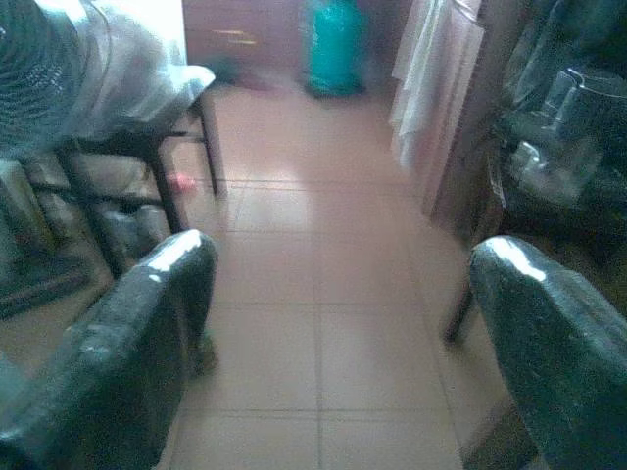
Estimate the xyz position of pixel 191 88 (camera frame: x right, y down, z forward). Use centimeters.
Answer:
(-29.4, -33.6, 95.0)

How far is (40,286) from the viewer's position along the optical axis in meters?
0.909

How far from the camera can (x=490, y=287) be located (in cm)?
9.0

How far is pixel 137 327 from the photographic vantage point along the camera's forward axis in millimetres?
62

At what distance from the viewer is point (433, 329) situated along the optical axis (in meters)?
0.940

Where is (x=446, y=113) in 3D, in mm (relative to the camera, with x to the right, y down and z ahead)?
(363, -318, 1091)

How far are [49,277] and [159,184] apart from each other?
1.204ft

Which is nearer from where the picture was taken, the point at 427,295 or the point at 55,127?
the point at 55,127

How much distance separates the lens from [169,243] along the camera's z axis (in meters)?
0.083

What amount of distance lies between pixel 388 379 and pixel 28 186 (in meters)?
0.940

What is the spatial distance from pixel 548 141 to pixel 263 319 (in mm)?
683

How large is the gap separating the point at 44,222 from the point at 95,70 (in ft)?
2.303

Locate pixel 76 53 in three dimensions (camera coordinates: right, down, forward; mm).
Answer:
(-259, -191, 431)

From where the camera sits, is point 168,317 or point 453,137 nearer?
point 168,317

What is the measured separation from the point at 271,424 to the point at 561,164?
0.708m

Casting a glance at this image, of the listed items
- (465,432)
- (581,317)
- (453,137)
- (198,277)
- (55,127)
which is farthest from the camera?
(453,137)

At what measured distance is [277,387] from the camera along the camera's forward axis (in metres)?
0.829

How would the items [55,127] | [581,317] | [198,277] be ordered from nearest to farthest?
[581,317]
[198,277]
[55,127]

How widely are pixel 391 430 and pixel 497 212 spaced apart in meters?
0.467

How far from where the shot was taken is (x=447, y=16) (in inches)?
40.97

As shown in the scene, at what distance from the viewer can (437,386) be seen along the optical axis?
843mm

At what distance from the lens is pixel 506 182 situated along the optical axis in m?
0.721

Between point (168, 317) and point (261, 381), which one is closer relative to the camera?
point (168, 317)
